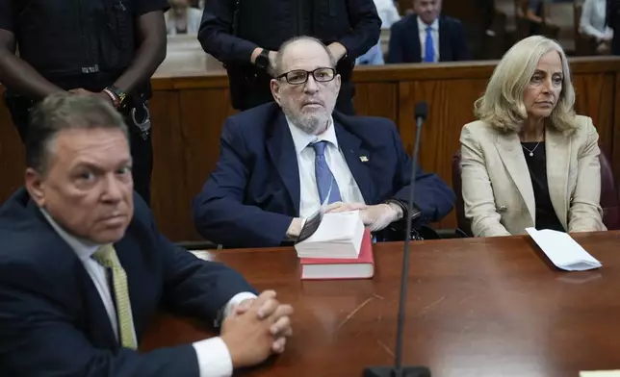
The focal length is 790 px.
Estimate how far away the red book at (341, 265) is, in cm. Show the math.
Edge pixels: (300, 258), (373, 258)
Actual size ≈ 16.9 cm
Apparent size = 373 - 300 = 73 px
Depth = focal length * actual size / apparent size = 790 * 16.9 / 73 = 182.9 cm
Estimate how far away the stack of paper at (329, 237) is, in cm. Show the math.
Edge pixels: (294, 244), (361, 244)
Actual size ≈ 15.3 cm
Apparent size = 361 - 294 = 67 px
Depth = focal length * actual size / apparent size = 790 * 15.3 / 67 = 180.4 cm
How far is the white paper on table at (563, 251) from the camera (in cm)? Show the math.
Edge pixels: (526, 228), (601, 266)
Actual size ≈ 20.4 cm
Apparent size = sqrt((601 - 526)^2 + (266 - 228)^2) = 84 px
Depth = focal length * actual size / apparent size = 790 * 20.4 / 84 = 191.9 cm
